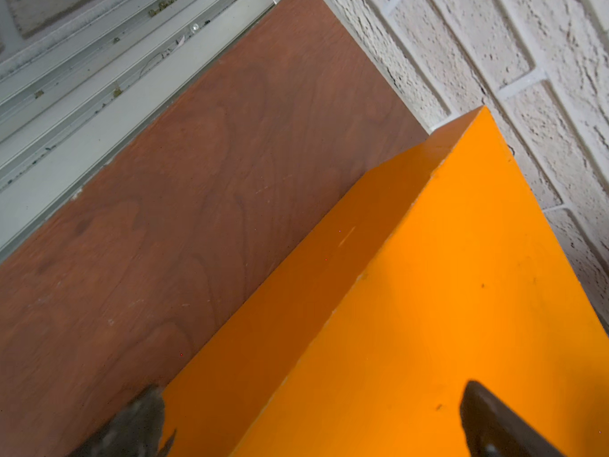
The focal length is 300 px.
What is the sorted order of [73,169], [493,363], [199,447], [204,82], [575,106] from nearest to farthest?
[199,447]
[493,363]
[73,169]
[204,82]
[575,106]

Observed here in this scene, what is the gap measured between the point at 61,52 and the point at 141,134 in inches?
3.32

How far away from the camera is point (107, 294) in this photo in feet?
0.601

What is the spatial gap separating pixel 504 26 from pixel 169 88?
31.0 cm

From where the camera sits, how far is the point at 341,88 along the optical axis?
0.302 m

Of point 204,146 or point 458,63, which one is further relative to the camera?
point 458,63

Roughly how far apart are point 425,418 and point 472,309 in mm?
58

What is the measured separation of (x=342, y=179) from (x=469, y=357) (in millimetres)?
175

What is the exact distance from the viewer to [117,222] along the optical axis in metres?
0.193

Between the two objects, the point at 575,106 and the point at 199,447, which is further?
the point at 575,106

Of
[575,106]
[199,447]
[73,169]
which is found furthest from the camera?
[575,106]

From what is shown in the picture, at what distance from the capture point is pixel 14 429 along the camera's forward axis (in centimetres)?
15.6

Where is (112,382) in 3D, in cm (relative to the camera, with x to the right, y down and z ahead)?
(-10.8, 8.1, 17.7)

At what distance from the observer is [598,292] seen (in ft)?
1.483

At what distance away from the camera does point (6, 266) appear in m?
0.165

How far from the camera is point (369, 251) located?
0.142m

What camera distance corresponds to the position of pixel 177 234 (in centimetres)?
20.7

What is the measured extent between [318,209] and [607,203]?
0.366 metres

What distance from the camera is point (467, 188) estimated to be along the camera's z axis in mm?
176

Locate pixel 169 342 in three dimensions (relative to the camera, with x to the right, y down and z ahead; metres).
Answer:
(-0.084, 0.066, 0.194)

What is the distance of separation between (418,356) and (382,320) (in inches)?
0.99

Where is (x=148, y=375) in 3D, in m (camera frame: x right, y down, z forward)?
(-0.093, 0.082, 0.186)

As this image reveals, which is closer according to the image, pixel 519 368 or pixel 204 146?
pixel 519 368
